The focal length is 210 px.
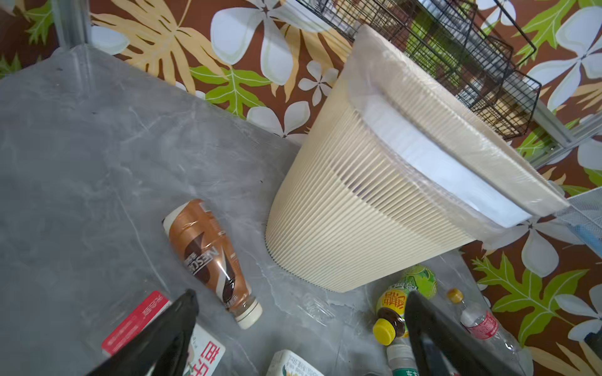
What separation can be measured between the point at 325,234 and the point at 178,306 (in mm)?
197

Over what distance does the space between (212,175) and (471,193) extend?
371 mm

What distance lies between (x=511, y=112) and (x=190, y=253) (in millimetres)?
802

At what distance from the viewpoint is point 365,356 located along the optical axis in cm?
33.0

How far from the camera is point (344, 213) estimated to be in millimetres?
231

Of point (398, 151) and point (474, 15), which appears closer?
point (398, 151)

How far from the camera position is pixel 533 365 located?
1.809 ft

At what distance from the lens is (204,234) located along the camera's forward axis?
0.837ft

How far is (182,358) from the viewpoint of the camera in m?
0.084

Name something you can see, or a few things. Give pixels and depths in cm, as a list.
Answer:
- brown bottle (208, 254): 25.0 cm

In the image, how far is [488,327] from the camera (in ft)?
1.484

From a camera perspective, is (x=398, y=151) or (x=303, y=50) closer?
(x=398, y=151)

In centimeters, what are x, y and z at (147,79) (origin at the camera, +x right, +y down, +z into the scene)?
(-32.7, -21.4, 45.2)

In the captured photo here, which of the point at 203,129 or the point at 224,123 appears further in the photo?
the point at 224,123

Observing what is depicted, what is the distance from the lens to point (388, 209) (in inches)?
8.34

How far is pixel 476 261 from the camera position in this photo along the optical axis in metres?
0.736

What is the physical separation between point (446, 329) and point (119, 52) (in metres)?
0.676

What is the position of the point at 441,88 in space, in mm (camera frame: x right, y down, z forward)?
(231, -148, 343)
